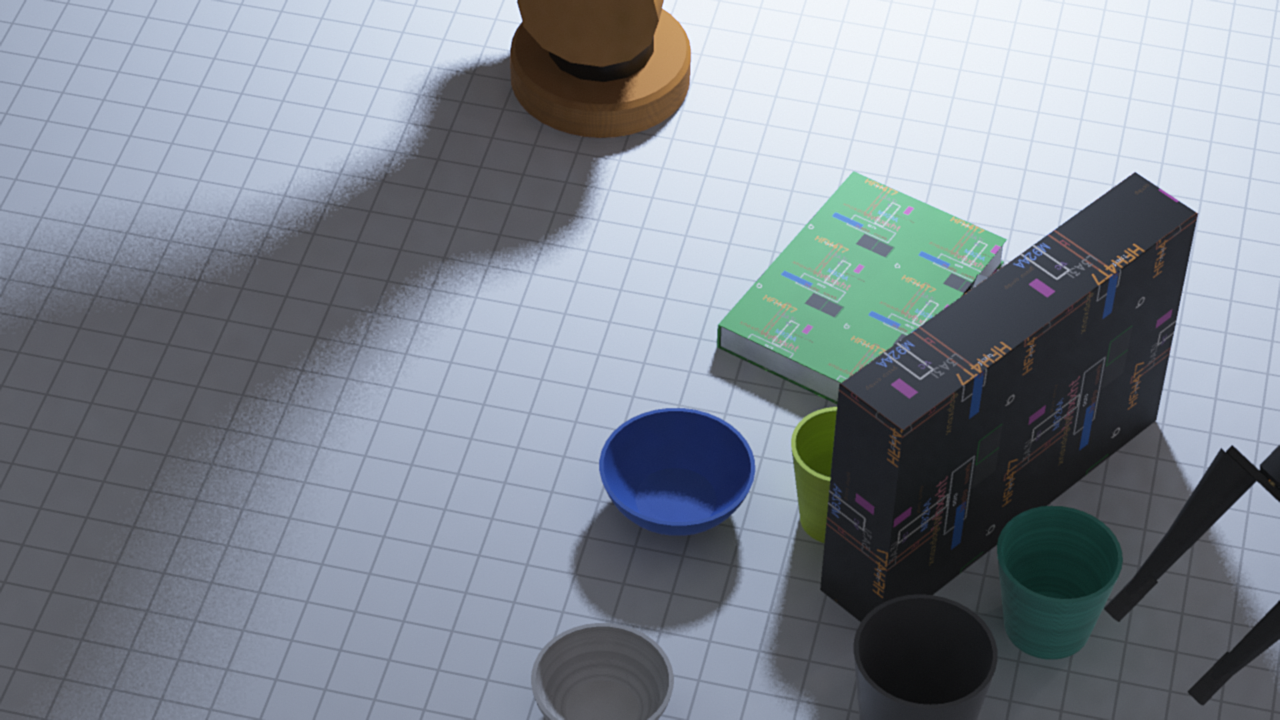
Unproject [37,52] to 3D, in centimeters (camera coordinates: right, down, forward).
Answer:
(-47.5, -24.3, 251.5)

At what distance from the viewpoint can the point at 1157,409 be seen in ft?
7.40

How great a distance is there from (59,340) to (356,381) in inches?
8.65

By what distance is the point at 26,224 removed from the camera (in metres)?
2.38

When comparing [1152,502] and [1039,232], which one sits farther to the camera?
[1039,232]

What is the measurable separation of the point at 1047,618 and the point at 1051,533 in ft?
0.23

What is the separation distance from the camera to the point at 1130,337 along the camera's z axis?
2.15m

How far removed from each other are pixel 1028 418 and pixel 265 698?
1.752 feet

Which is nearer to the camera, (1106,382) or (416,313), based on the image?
(1106,382)

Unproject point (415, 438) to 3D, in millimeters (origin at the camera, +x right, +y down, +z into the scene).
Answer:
(-158, 55, 2243)

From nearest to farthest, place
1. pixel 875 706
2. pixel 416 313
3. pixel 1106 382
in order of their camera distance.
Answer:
pixel 875 706 < pixel 1106 382 < pixel 416 313

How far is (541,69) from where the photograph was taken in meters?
2.46

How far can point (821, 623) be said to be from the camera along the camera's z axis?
2.13m

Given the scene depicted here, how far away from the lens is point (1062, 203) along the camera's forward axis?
95.16 inches

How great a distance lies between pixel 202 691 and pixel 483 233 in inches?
18.21

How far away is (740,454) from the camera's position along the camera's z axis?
2.20 meters

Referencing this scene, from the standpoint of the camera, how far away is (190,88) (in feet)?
8.17
